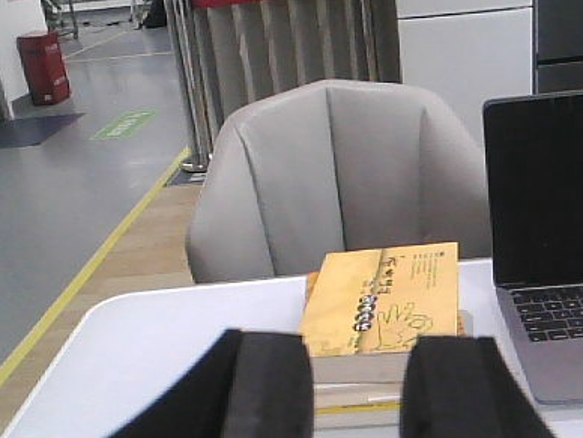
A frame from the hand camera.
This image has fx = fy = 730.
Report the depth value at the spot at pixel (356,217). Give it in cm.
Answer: Close to 116.2 centimetres.
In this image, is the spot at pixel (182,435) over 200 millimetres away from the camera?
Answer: No.
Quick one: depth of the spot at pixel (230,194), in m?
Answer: Around 1.105 metres.
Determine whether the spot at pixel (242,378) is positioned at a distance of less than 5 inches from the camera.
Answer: Yes.
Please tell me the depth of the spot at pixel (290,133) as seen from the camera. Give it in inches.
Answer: I'd estimate 45.5 inches.
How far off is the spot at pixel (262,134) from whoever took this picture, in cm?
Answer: It's about 115.0 centimetres away.
